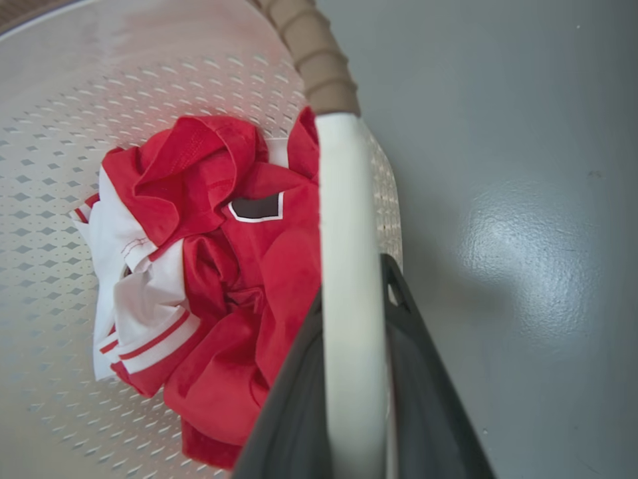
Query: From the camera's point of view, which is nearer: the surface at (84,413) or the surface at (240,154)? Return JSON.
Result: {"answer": "surface at (240,154)"}
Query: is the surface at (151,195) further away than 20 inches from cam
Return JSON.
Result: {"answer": false}
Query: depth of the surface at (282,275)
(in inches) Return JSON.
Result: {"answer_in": 6.1}
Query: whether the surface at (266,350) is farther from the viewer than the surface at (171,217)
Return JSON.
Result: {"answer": false}
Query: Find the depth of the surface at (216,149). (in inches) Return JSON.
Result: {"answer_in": 7.5}
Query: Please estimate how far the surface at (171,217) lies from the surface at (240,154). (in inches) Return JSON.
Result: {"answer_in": 2.5}
